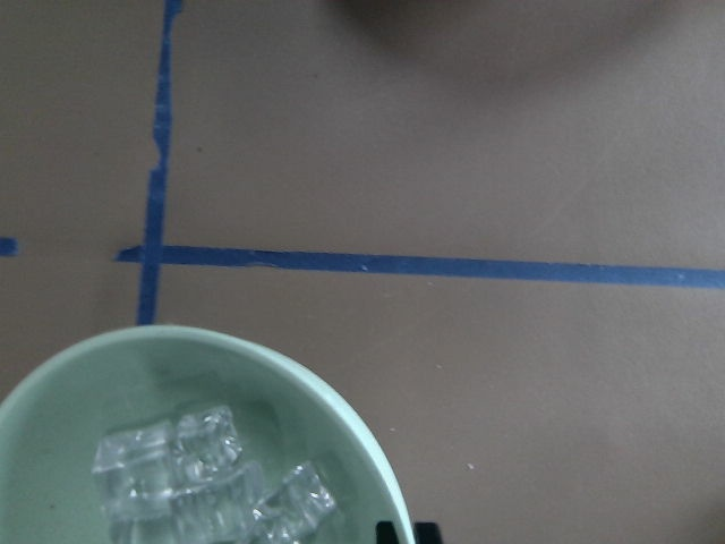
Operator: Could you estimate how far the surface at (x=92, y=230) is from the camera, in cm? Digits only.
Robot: 28.1
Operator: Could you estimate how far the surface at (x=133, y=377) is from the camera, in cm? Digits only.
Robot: 19.1
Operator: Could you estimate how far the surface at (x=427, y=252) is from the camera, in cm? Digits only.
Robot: 28.2
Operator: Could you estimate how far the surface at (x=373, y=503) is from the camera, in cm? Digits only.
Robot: 19.3
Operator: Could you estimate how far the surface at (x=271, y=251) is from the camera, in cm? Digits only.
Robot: 28.1
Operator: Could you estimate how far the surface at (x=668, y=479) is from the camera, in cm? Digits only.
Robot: 27.8
